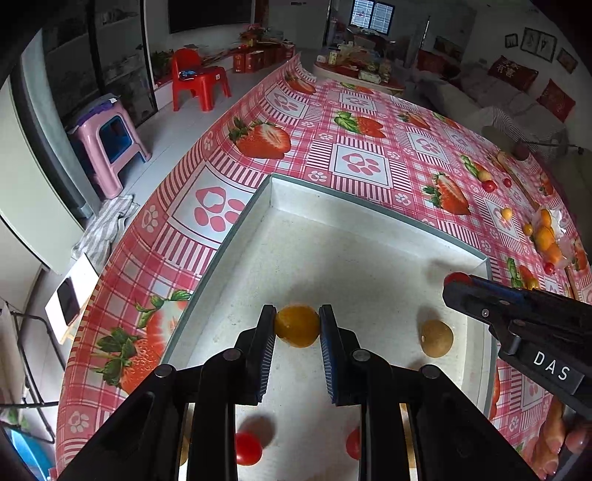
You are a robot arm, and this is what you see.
I'm trying to figure out if the small yellow-orange fruit near column 297, row 326 or the white tray near column 326, row 199 is closer to the camera. Which?
a) the small yellow-orange fruit
b) the white tray
a
Say the depth of the tan round fruit near column 437, row 339.
a) 115.4 centimetres
b) 12.4 centimetres
c) 26.1 centimetres
d) 54.9 centimetres
b
Could you check which is nearer to the camera, the point at column 218, row 184 or the point at column 320, row 416?
a) the point at column 320, row 416
b) the point at column 218, row 184
a
Estimate how far from the lens the point at column 285, row 370 is.
a) 12.7 centimetres
b) 3.5 centimetres
c) 1.9 centimetres
d) 6.7 centimetres
a
